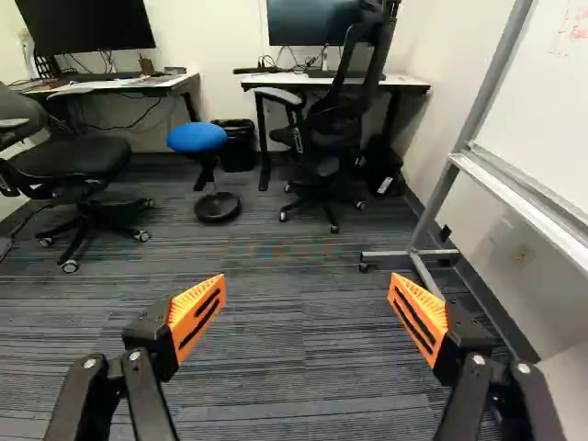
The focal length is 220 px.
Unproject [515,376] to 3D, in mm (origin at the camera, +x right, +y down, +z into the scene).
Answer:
(94, 64, 92)

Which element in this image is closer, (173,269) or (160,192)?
(173,269)

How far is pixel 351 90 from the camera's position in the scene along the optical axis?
3.373ft

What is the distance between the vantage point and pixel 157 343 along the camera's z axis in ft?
0.355

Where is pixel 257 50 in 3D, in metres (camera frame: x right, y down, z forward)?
(-0.337, -1.359, 1.629)

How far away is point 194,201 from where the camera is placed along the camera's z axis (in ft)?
5.654

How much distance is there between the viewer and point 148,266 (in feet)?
4.062

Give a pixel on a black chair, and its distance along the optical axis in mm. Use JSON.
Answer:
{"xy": [345, 119], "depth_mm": 1130}

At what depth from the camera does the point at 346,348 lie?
3.025 feet

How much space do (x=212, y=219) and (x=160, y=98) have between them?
3.979ft

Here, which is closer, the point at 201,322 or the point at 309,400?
the point at 201,322

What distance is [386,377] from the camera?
0.845 meters

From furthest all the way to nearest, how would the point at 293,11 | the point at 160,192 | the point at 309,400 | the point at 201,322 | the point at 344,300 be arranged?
1. the point at 160,192
2. the point at 293,11
3. the point at 344,300
4. the point at 309,400
5. the point at 201,322

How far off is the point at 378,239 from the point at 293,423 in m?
1.061

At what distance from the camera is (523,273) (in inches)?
33.84

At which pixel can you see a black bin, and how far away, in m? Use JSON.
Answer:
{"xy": [236, 146], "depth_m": 1.922}

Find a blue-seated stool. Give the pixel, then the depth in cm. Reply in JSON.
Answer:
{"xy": [196, 139], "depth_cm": 115.4}

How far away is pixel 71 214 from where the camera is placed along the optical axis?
153.6 centimetres

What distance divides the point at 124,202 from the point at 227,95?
3.854 ft

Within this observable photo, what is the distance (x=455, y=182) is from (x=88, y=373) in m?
1.536
